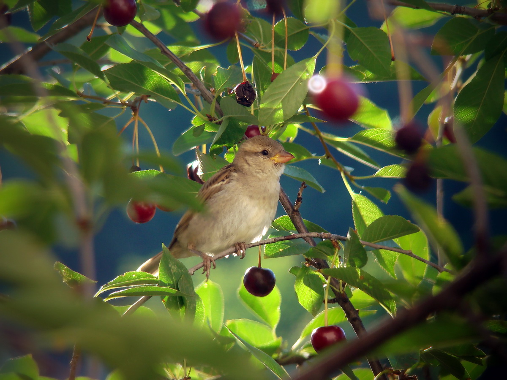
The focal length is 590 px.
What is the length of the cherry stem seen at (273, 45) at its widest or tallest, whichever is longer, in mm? ~41 mm.
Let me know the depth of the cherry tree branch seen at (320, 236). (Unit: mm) ~388 mm.
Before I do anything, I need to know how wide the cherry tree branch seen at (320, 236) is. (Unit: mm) ~4 mm.
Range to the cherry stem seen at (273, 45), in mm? ~406 mm.
